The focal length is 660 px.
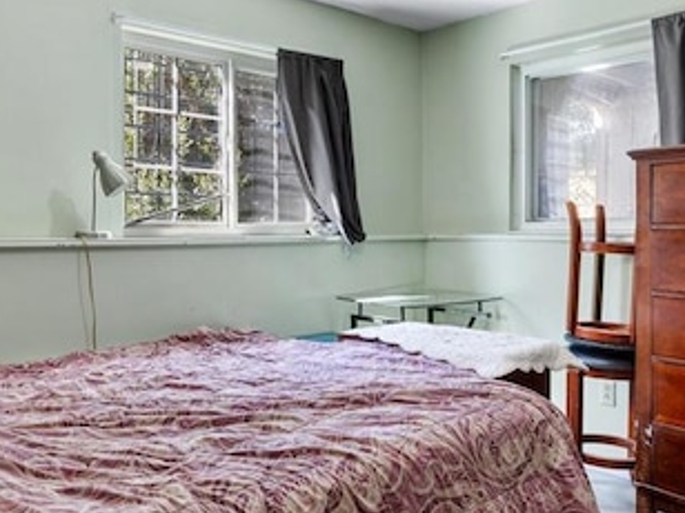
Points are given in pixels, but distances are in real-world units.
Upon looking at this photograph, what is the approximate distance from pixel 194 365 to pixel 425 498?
3.55 ft

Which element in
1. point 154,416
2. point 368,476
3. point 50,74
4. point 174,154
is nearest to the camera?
point 368,476

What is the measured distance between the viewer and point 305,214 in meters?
3.68

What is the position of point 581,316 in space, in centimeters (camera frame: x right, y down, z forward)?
(121, 30, 348)

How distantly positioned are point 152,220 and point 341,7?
1686mm

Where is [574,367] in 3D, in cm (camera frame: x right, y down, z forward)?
(82, 39, 243)

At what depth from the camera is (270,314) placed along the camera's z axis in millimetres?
3357

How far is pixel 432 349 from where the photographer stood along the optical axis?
239cm

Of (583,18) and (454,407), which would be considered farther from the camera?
(583,18)

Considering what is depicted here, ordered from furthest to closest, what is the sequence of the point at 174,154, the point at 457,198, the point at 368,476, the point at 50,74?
1. the point at 457,198
2. the point at 174,154
3. the point at 50,74
4. the point at 368,476

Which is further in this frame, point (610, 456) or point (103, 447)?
point (610, 456)

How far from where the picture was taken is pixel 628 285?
3329 mm

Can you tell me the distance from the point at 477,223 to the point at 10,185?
2576mm

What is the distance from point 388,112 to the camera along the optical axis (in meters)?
4.03

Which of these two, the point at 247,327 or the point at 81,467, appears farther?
the point at 247,327

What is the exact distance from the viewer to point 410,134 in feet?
13.7

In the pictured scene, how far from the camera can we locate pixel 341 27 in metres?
3.75

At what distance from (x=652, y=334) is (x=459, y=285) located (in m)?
1.56

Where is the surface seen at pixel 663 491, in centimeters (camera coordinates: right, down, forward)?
(116, 86, 253)

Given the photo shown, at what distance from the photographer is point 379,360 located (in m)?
2.31

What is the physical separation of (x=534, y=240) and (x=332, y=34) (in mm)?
1606

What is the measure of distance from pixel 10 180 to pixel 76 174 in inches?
10.8

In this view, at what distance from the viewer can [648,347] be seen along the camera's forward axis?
8.44ft
